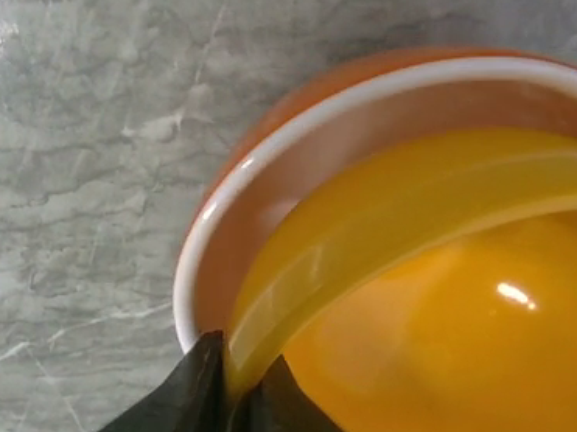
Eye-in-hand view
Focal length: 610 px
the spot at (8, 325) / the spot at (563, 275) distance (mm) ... 176
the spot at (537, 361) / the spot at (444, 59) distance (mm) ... 95
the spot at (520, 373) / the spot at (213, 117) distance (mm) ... 111
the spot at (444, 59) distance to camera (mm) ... 113
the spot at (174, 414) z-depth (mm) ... 89
